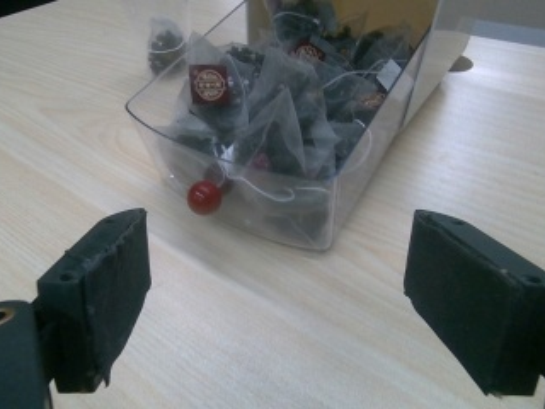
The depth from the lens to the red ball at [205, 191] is 7in.
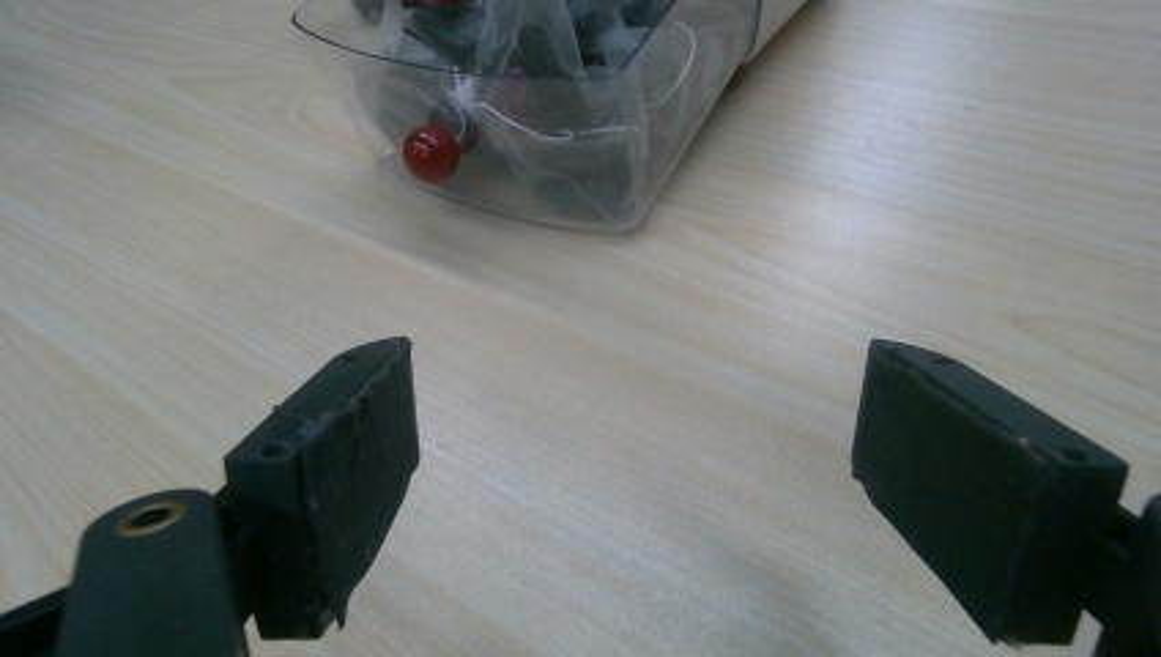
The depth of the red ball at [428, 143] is 7in.
